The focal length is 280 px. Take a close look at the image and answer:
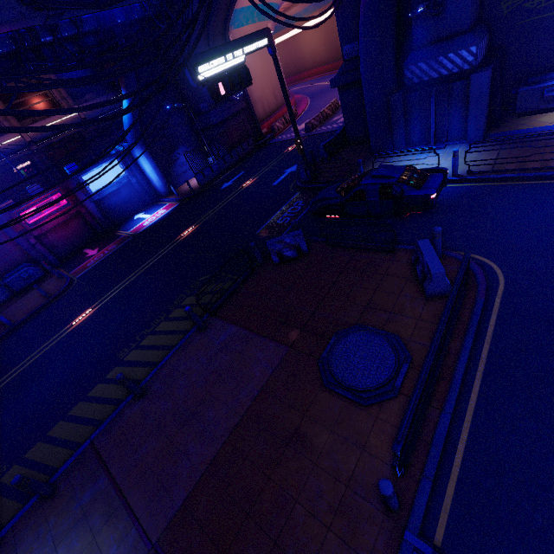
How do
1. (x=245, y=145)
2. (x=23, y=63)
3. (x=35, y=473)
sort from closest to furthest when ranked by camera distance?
1. (x=35, y=473)
2. (x=23, y=63)
3. (x=245, y=145)

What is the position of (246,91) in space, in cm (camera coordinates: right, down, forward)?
(-300, -1811, 2702)

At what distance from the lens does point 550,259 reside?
7.30 metres

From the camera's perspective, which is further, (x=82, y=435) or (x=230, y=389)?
(x=82, y=435)

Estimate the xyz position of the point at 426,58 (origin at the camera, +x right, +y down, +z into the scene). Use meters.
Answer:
(6.73, -9.84, 12.48)

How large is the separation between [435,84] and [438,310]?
38.3 ft

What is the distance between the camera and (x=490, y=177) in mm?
10555

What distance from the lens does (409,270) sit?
8492 mm

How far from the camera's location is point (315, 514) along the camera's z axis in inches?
195

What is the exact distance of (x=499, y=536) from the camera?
4.18 metres

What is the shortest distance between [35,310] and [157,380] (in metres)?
13.3

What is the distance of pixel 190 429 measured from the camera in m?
7.09

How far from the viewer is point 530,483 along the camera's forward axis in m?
4.46

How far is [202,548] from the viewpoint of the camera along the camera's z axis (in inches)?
204

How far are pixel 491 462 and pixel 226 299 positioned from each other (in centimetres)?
841

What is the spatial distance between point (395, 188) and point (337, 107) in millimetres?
23651

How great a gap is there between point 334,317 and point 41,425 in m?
10.5

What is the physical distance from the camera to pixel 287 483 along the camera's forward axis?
5469 mm

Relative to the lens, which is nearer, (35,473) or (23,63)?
(35,473)

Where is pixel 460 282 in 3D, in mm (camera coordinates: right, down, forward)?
(3986, 123, 6031)

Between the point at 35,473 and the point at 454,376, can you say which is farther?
the point at 35,473

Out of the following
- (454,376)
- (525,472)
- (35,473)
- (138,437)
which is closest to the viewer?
(525,472)

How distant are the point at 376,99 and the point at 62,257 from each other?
25.6m
